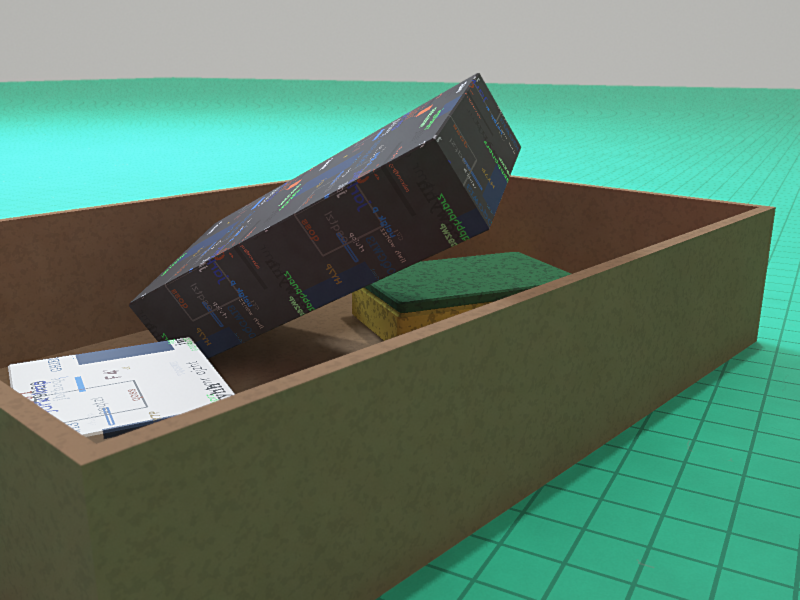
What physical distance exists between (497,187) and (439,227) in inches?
1.44

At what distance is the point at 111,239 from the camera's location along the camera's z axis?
1.375ft

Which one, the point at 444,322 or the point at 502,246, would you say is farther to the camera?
the point at 502,246

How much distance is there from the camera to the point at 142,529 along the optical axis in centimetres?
16.5

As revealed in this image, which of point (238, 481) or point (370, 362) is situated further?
point (370, 362)

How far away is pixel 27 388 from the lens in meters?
0.295

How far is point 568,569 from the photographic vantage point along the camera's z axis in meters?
0.243

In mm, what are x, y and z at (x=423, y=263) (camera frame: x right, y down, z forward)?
(14, -22, 474)

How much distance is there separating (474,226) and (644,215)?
19.5 centimetres

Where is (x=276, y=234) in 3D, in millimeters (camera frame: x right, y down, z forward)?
(-52, -27, 332)

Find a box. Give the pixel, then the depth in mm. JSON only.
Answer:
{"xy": [340, 224], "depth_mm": 322}

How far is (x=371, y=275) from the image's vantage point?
33.0 cm

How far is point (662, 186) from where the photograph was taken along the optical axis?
3.176 ft

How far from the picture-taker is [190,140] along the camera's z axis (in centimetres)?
148.5

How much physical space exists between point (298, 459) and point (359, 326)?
0.259 metres

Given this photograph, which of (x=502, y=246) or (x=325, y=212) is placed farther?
(x=502, y=246)

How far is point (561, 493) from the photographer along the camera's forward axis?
0.936 feet

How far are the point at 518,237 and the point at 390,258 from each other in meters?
0.221
